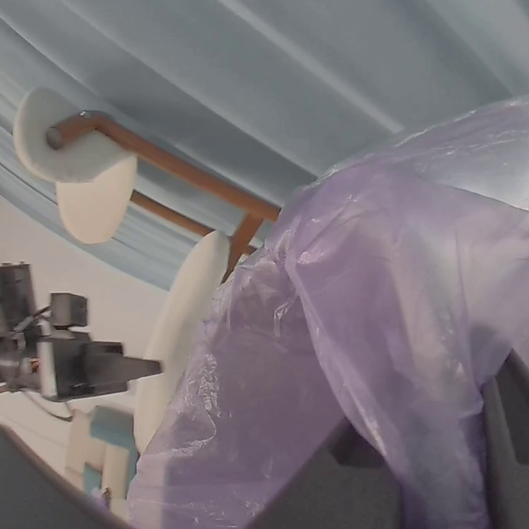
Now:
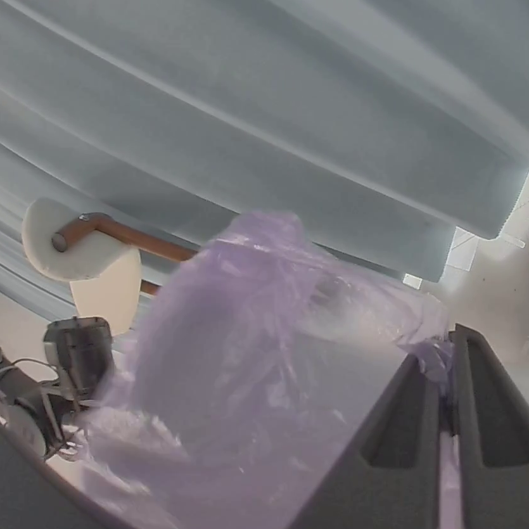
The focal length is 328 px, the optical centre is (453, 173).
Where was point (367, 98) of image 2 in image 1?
[421, 42]
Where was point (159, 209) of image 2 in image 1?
[166, 117]
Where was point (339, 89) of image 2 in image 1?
[394, 26]
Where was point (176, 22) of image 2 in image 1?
out of view
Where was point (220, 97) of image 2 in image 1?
[263, 7]
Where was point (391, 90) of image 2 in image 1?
[447, 40]
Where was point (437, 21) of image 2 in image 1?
out of view
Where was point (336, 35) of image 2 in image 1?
out of view
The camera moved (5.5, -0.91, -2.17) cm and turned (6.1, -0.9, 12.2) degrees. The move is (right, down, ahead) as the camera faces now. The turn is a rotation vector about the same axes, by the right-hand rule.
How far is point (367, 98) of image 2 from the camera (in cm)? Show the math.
Match in image 1: (421, 42)
Lens distortion: too large to triangulate
Depth ≈ 44.5 cm
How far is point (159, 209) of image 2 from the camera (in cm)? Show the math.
Match in image 1: (166, 117)
Lens distortion: too large to triangulate
Depth ≈ 49.5 cm
